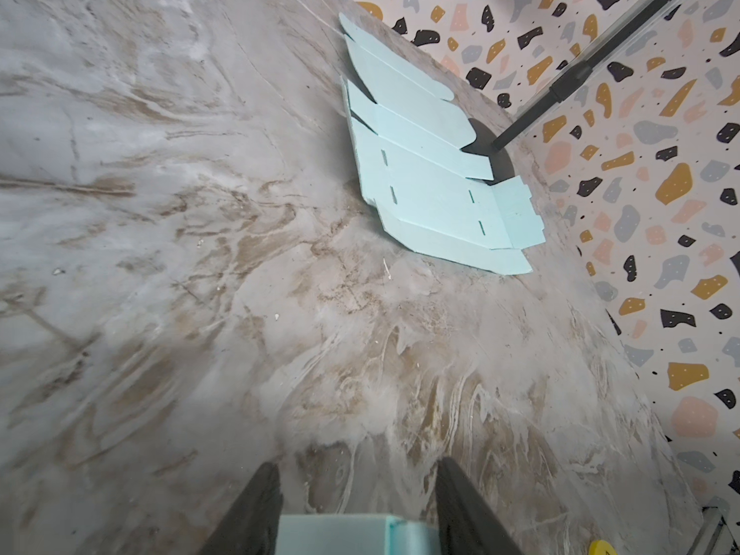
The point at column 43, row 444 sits 11.9 centimeters from the camera.
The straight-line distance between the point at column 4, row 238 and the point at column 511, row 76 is 79.4 centimeters.
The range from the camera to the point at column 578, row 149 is 71.2 centimeters.
